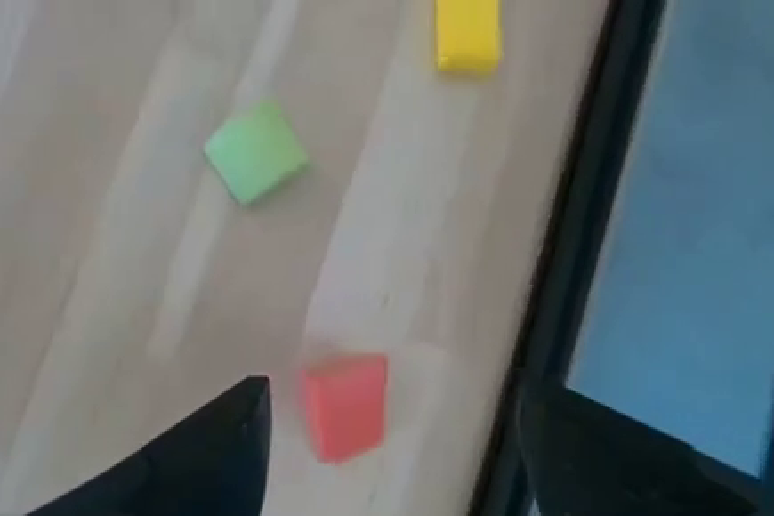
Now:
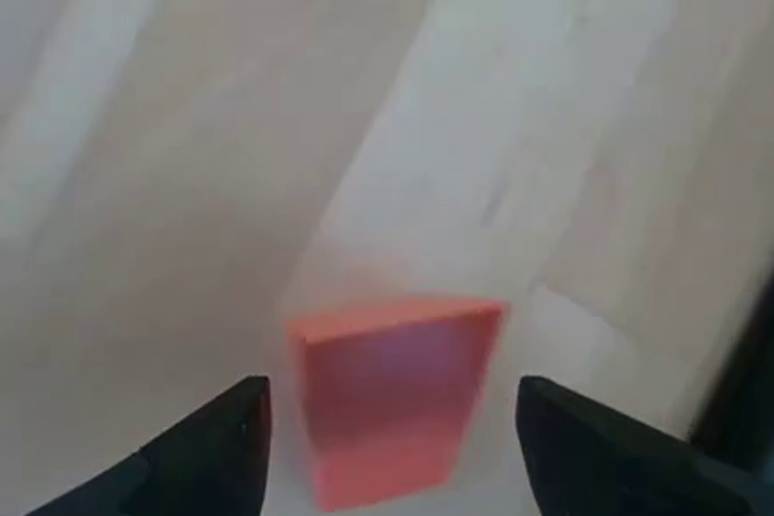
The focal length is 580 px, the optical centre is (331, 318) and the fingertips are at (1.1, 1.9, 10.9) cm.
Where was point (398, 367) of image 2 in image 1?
[347, 391]
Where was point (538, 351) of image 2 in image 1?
[414, 374]
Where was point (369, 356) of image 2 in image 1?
[335, 385]
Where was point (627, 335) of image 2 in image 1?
[457, 357]
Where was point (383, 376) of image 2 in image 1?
[342, 396]
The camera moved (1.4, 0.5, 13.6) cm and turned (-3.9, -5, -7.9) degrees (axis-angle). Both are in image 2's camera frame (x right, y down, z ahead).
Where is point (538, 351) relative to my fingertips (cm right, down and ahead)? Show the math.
Match in image 1: (414, 374)
Lens distortion: small
Without the rotation = (414, 374) rotated by (3.9, 5, 7.9) degrees = (460, 350)
Shift in x = 460 - 538 = -78 px
Pixels from centre = 460 - 331 = 129 px
Depth = (focal length * move right - pixels from centre * move ahead) / shift = (580 * 1.4 - 129 * 13.6) / (-78) = (812 - 1754.4) / (-78) = -942.4 / (-78) = 12.1 cm
Right of the camera = (x - centre x) * depth / focal length = (538 - 331) * 12.1 / 580 = 4.3 cm
Down from the camera = (y - centre y) * depth / focal length = (351 - 318) * 12.1 / 580 = 0.7 cm
Offset = (right, down, depth) - fingertips = (4.3, 0.7, 12.1) - (1.1, 1.9, 10.9) = (3.2, -1.2, 1.2) cm
Is that point where the fingertips would close? maybe
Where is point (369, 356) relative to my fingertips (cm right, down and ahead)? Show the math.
Match in image 1: (335, 385)
Lens distortion: small, but the shift is too small to rely on once the turn is undone
Depth by eye ≈ 10.8 cm
Right of the camera = (x - centre x) * depth / focal length = (369 - 331) * 10.8 / 580 = 0.7 cm
Down from the camera = (y - centre y) * depth / focal length = (356 - 318) * 10.8 / 580 = 0.7 cm
Offset = (right, down, depth) - fingertips = (0.7, 0.7, 10.8) - (1.1, 1.9, 10.9) = (-0.4, -1.2, -0.1) cm
Is that point where the fingertips would close? maybe
